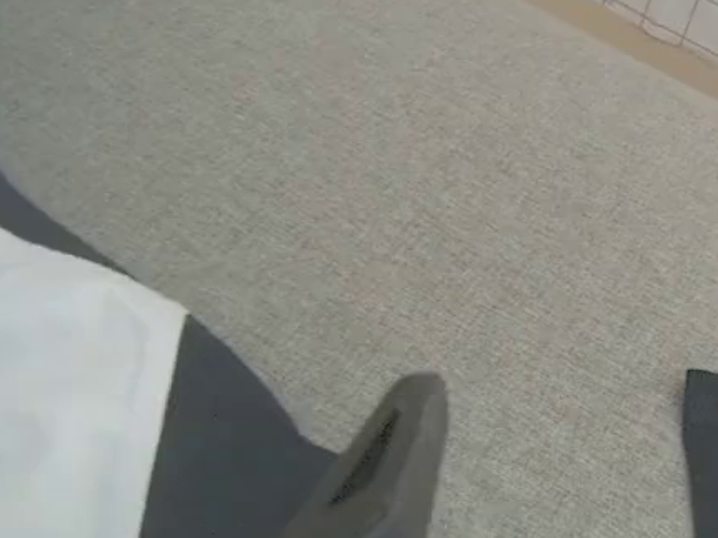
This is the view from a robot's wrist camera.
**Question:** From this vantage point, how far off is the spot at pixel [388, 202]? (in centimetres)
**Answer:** I'd estimate 28.6 centimetres.

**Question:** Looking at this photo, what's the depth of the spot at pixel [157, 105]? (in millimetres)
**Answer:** About 307 millimetres.

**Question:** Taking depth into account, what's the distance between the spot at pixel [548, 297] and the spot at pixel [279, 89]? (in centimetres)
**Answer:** Straight line: 12.7 centimetres.

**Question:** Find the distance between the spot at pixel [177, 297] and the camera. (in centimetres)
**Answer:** Depth: 25.7 centimetres.

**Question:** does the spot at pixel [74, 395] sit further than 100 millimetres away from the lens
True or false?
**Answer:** True.

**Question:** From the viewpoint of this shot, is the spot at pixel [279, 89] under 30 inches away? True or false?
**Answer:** True.

